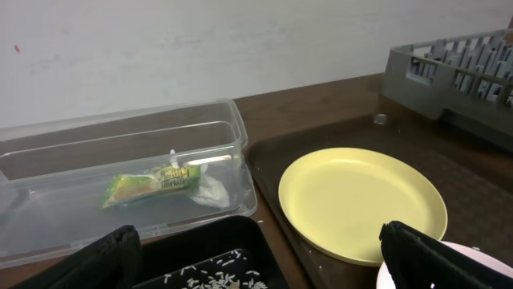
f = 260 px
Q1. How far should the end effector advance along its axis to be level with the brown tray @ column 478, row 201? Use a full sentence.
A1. Looking down the gripper's axis, the fingertips are behind the brown tray by 17.9 cm.

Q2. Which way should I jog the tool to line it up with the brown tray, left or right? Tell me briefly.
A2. The brown tray lies to the gripper's right.

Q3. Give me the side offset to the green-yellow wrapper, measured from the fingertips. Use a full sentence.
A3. The horizontal offset in the image from the tool tip to the green-yellow wrapper is 11.9 cm left.

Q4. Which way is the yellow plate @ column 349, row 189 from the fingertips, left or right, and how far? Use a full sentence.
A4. Measured left/right from the fingertips, the yellow plate sits 11.9 cm right.

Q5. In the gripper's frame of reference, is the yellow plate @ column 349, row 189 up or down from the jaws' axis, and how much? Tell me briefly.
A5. It's 12.9 cm down.

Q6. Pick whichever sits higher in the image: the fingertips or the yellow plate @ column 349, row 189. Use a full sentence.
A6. In the image, the yellow plate @ column 349, row 189 appears higher than the fingertips.

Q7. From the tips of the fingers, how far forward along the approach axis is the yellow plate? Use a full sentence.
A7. The yellow plate lies ahead of the gripper tips, along the gripper axis, by 20.7 cm.

